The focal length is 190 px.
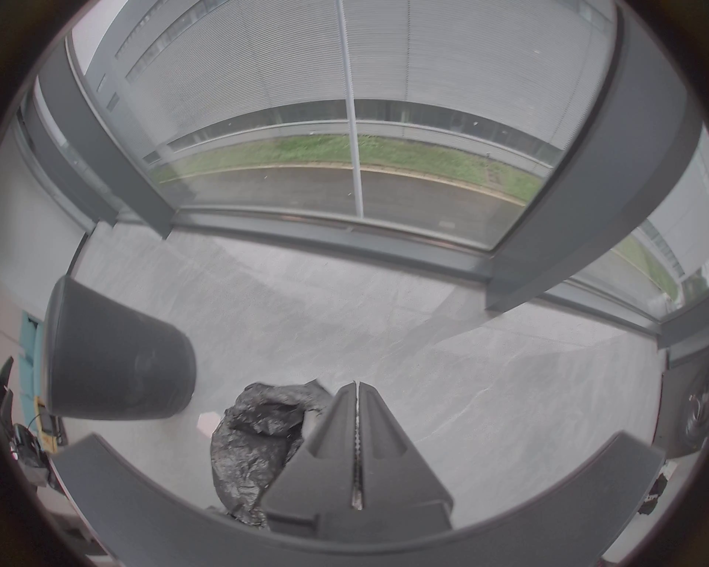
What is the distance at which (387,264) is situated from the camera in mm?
564

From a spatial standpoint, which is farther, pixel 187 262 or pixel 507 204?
pixel 187 262

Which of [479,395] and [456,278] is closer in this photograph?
[479,395]

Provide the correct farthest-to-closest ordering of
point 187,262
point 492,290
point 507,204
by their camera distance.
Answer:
point 187,262 → point 492,290 → point 507,204

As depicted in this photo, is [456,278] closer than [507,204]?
No

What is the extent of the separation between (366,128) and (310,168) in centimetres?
18.1

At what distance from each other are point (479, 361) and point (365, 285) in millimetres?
378

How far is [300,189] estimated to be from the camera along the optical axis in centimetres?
50.6

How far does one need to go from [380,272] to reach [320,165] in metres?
0.329

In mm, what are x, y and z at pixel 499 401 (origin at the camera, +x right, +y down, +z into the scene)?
(387, 308, 385)

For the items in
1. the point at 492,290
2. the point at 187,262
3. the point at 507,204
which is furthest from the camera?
the point at 187,262

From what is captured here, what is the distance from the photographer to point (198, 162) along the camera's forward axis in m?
0.455

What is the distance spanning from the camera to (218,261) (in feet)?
2.065

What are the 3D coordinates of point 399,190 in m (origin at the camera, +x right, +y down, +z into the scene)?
(0.111, -0.227, 0.427)

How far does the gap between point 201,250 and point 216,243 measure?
0.259 ft

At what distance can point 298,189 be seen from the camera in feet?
1.667

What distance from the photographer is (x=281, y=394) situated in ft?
0.756

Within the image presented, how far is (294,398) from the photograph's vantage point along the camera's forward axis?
22.6cm

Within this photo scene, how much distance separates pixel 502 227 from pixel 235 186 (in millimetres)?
814

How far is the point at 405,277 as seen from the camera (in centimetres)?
54.4

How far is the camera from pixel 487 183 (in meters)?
0.330

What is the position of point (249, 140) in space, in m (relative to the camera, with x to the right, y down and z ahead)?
(-0.261, -0.363, 0.374)

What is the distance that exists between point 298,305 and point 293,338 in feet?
0.310
